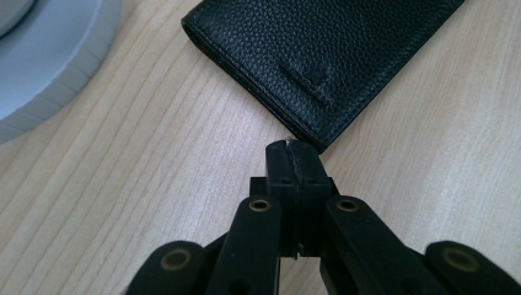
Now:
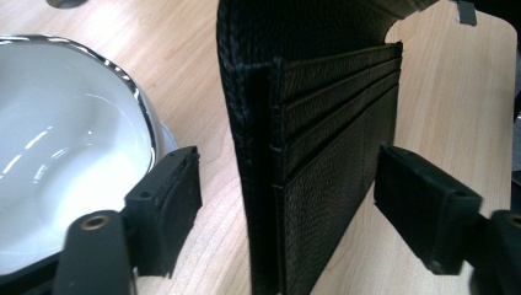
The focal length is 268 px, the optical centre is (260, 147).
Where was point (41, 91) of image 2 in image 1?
out of view
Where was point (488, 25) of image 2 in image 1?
out of view
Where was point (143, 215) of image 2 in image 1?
on the gripper
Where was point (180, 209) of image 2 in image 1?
on the gripper
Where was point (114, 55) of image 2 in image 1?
out of view
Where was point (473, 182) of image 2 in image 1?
out of view
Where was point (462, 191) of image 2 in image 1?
on the gripper
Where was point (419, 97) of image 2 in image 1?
out of view
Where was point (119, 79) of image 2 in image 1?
out of view
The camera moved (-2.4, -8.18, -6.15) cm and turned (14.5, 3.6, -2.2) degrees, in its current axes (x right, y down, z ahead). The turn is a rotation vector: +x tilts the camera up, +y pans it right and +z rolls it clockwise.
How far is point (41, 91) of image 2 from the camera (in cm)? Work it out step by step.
Match in image 1: out of view, so can't triangulate
Depth ≈ 16.8 cm
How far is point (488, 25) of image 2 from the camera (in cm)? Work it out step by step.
Match in image 1: out of view, so can't triangulate
Depth ≈ 34.0 cm
